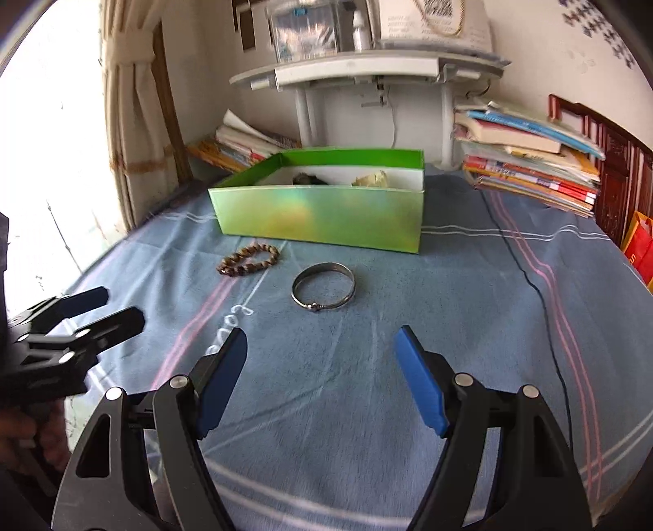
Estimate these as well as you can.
Operator: For this image, determine the depth of pixel (331, 188). I need it in inches.
Robot: 9.8 inches.
Operator: Would you say pixel (527, 228) or pixel (140, 399) is farther from the camera?
Robot: Pixel (527, 228).
Operator: Pixel (534, 215) and pixel (332, 365): distance (inches)?
Robot: 15.4 inches.
Operator: Please report how much more distance separates the camera from pixel (279, 258) than from pixel (370, 366). I need it in inches.
Robot: 4.8 inches.
Operator: Which would the camera see as farther away: pixel (534, 215) or pixel (332, 365)?
Robot: Pixel (534, 215).
Operator: Estimate how far pixel (370, 366) lies from pixel (279, 258) in the physical scene. I need it in inches.
Robot: 6.6 inches.
Operator: Pixel (331, 188) is how far from pixel (140, 399) (inches)?
Robot: 9.3 inches.
